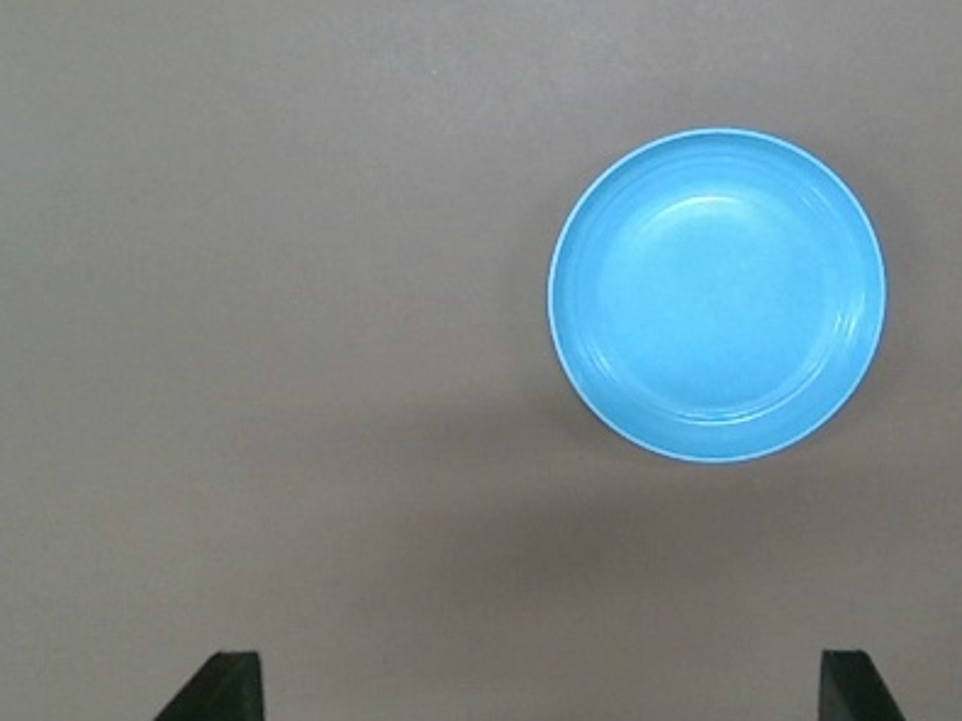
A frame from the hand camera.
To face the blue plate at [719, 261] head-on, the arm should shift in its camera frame up.
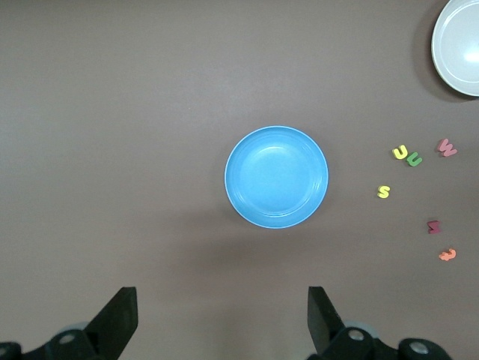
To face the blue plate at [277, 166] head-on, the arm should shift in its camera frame up.
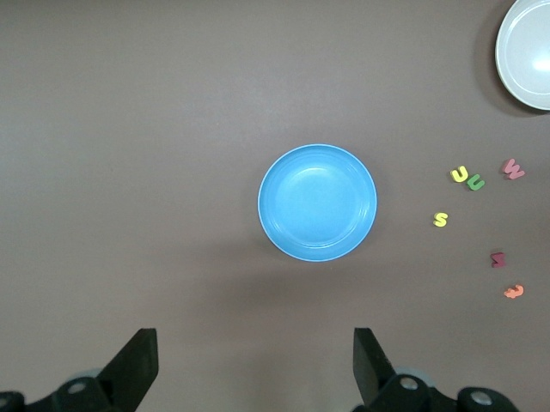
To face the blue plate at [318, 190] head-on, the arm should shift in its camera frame up.
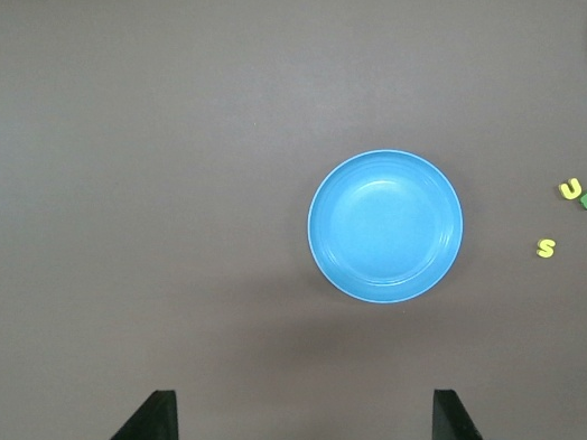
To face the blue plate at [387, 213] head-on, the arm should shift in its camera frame up.
